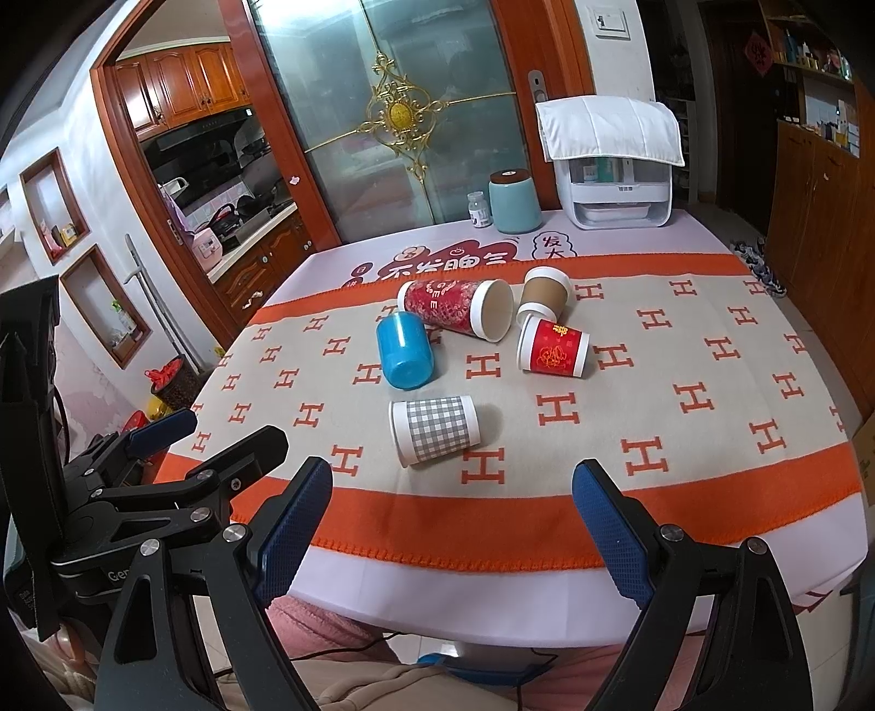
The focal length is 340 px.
**If a point cloud filter discards everything beyond a cutoff distance, which of the teal canister seen at (514, 202) or the small red cup seen at (552, 347) could survive while the other is cut?**
The small red cup

**With a depth crop keeping only points closer than some threshold, which of the teal canister seen at (514, 202) or the blue plastic cup seen at (403, 351) could be kept while the other is removed?**
The blue plastic cup

